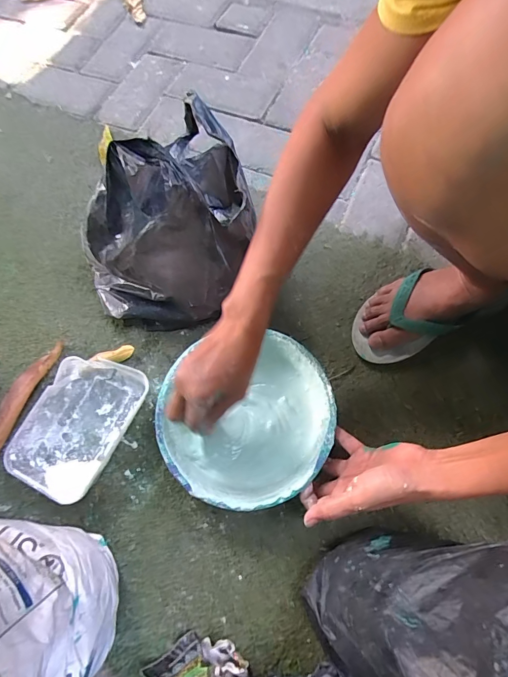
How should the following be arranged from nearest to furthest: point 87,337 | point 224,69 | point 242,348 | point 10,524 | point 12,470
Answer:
point 242,348 → point 10,524 → point 12,470 → point 87,337 → point 224,69

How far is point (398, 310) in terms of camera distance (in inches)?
19.50

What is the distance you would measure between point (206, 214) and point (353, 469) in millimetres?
311

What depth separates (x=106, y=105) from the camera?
2.396 ft

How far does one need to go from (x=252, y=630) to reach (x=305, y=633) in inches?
2.28

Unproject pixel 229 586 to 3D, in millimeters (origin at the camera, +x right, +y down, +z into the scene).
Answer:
(-27, 277, 419)

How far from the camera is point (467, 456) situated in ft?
1.058

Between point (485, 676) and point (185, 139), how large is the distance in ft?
1.922

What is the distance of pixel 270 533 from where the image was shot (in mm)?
440

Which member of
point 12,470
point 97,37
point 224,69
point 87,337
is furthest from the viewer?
point 97,37

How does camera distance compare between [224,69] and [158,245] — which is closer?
[158,245]

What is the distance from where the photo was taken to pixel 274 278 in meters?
0.359

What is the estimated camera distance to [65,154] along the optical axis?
2.229ft

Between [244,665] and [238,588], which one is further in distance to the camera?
[238,588]

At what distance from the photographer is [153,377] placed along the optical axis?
51.6cm

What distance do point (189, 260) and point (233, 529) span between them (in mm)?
323

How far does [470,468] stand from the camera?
0.315m

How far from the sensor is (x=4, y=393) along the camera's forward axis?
52.6 centimetres

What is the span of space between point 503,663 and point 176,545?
333 mm

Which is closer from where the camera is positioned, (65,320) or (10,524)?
(10,524)

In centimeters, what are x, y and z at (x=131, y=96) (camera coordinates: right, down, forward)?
(-24.0, -47.4, 73.7)

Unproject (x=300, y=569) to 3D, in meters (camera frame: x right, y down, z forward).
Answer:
(0.054, 0.261, 0.422)

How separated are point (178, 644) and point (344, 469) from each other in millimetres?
254
